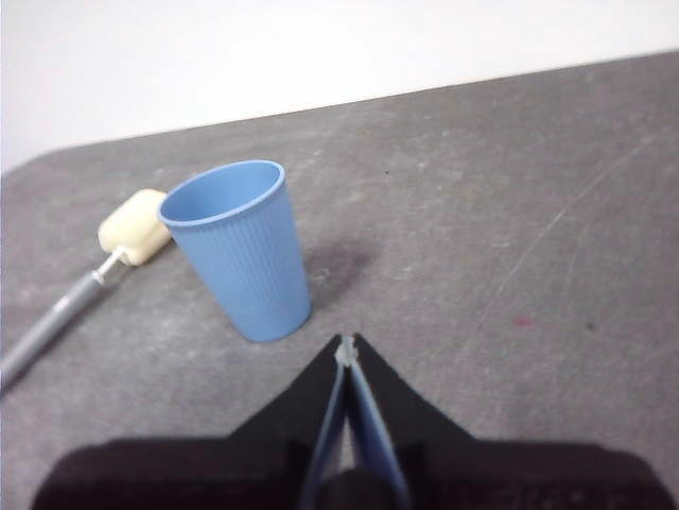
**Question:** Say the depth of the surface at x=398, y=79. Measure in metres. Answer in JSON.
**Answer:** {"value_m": 0.726}

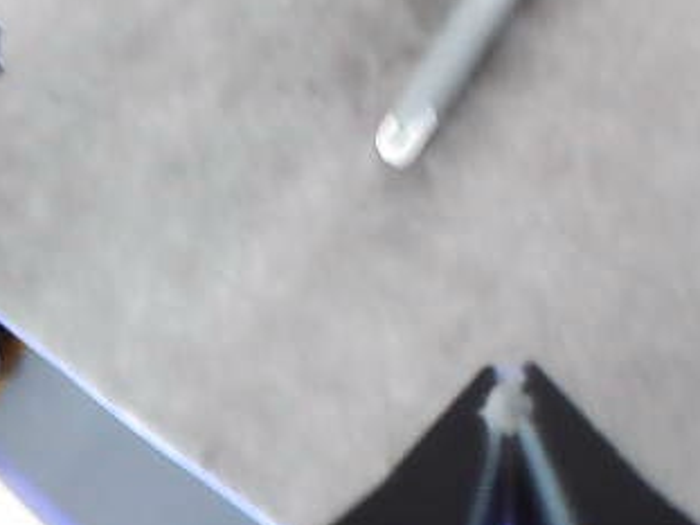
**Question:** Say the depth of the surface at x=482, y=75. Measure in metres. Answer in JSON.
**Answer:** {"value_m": 0.382}

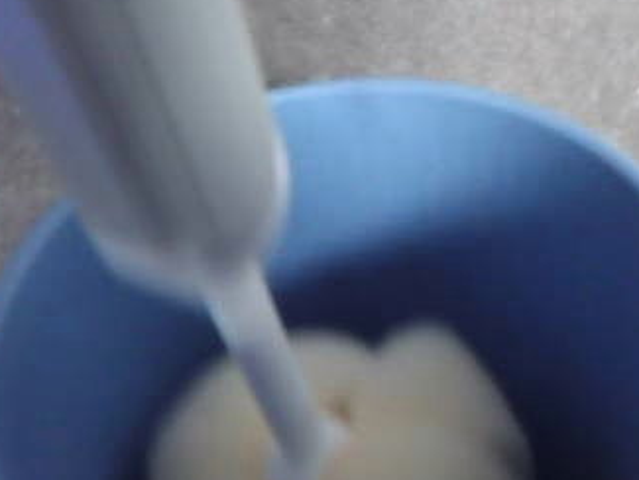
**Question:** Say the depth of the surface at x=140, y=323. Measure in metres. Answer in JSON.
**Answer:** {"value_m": 0.116}

